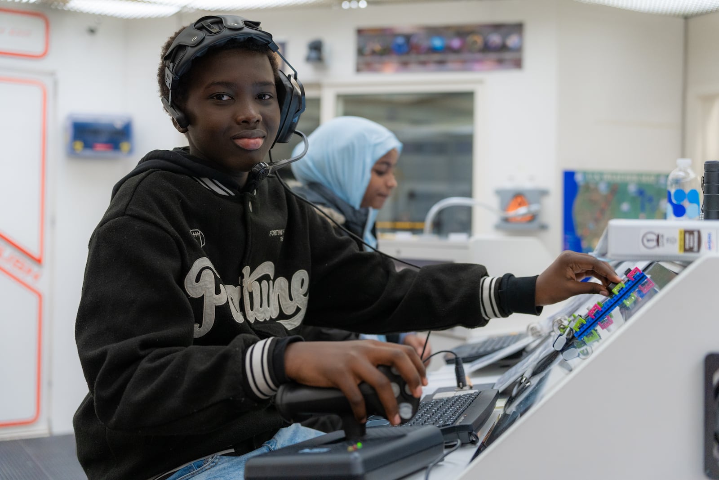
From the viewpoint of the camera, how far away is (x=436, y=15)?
159 inches

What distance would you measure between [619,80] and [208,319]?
3.79 m

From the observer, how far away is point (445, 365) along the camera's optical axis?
1781mm

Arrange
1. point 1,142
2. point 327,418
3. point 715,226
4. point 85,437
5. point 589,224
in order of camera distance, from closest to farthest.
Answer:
point 715,226, point 85,437, point 327,418, point 1,142, point 589,224

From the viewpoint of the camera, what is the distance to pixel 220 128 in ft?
3.11

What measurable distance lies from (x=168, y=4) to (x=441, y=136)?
1.77 m

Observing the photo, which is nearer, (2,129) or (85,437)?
(85,437)

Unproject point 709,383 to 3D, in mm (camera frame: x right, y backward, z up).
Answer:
(300, -578, -123)

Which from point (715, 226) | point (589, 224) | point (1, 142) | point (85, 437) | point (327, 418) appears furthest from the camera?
point (589, 224)

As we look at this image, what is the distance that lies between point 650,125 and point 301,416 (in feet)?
13.3

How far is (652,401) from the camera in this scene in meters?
0.59

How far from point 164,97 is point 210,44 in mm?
150

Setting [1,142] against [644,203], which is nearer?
[1,142]

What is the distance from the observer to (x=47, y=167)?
3471 millimetres

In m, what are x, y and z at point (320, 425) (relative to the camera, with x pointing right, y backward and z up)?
(-0.08, -1.35, -0.37)

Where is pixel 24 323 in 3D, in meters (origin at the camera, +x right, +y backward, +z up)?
(-1.71, -3.45, -0.43)

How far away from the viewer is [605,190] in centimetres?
401

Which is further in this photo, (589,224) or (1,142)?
(589,224)

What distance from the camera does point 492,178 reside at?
4016 mm

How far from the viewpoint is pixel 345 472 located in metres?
0.57

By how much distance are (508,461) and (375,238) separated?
1.83m

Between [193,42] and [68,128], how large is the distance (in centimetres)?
287

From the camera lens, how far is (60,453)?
10.4ft
